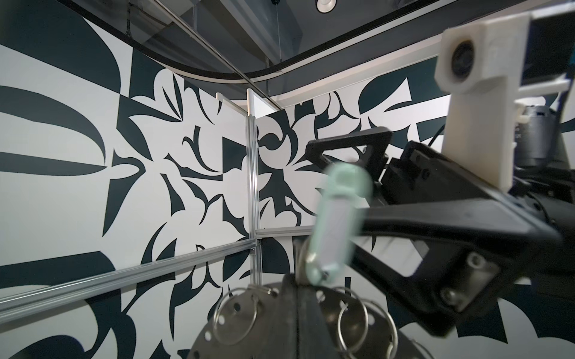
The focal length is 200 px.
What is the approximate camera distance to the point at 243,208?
2.691ft

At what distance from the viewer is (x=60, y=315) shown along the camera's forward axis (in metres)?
0.357

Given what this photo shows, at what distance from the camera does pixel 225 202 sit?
0.741 m

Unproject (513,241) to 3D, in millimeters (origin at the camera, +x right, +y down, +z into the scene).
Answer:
(87, 26, 80)

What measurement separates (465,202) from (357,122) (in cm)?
67.8

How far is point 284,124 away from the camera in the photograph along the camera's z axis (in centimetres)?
86.9

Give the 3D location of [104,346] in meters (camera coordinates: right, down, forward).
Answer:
(-0.381, 0.326, 0.401)

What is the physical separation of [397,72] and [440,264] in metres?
0.752

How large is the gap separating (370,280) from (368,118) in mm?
692

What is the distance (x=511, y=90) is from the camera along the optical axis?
9.9 centimetres

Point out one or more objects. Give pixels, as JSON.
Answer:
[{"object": "round ceiling lamp", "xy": [325, 4]}, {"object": "mint-green key tag", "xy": [337, 214]}]

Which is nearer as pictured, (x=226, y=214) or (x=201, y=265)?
(x=201, y=265)

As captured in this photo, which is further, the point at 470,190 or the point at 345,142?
the point at 345,142

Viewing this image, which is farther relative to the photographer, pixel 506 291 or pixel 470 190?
pixel 470 190

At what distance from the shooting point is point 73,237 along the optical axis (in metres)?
0.381

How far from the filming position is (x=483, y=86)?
0.353 ft

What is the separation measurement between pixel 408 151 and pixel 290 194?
64.9 centimetres

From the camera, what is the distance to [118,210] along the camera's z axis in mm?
449
